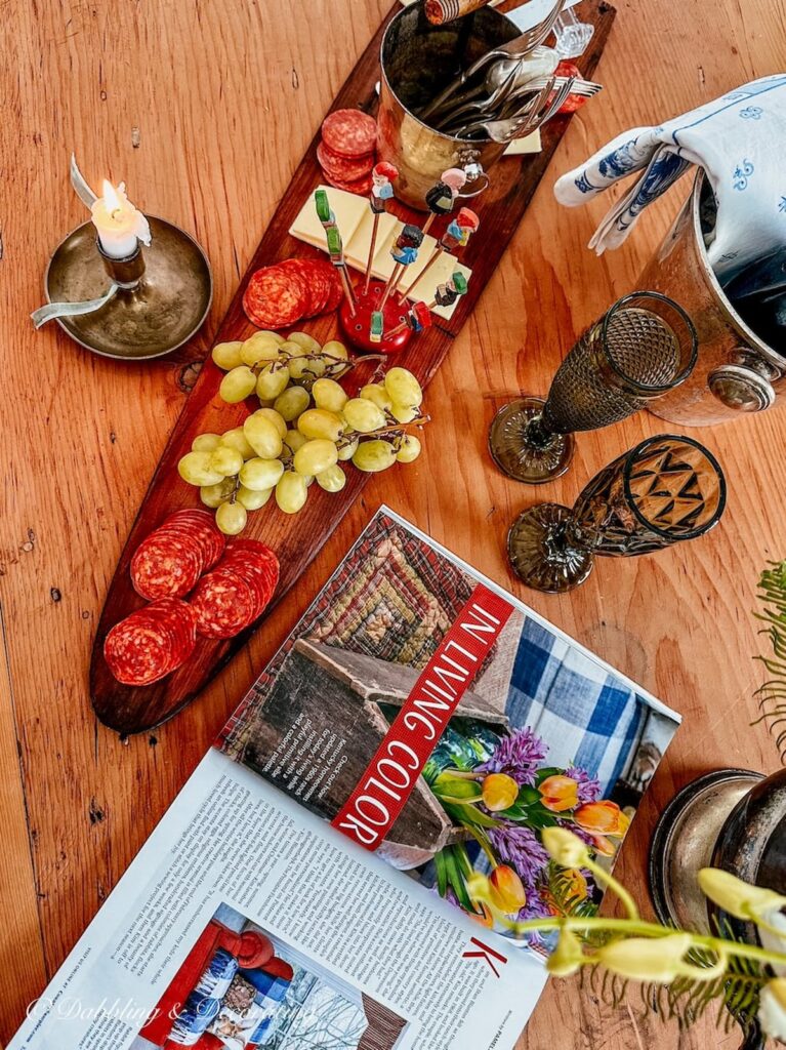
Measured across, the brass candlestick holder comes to 11.0 cm.
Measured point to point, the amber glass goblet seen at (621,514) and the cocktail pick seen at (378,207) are 23.5 cm apart.
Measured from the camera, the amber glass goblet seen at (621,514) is 63.7 cm away.
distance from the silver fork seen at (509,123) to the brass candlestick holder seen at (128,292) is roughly 26.8 cm
